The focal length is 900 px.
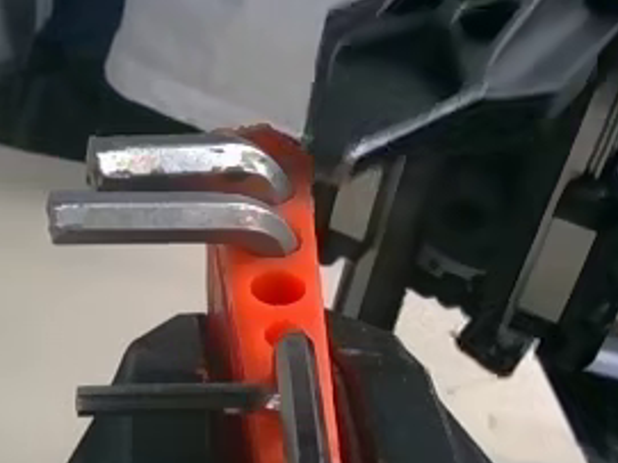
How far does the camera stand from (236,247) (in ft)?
0.27

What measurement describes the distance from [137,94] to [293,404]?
0.63 m

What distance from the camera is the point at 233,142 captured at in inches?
3.18

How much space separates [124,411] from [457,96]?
7.1 centimetres

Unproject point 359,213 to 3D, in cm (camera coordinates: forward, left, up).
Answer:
(16.1, -0.9, 0.3)

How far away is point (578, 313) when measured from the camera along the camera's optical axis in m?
0.17

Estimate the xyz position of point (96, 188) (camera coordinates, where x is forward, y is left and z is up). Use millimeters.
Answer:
(76, 18, 4)

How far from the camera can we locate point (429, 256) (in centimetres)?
16.9

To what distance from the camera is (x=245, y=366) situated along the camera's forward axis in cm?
7.5

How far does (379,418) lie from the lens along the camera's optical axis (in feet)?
0.25

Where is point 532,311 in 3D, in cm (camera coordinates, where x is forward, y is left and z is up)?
(16.9, -4.0, -1.5)

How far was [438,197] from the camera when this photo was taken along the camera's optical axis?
6.49 inches

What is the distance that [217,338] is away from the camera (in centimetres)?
8.6

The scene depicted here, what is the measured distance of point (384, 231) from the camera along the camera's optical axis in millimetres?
163
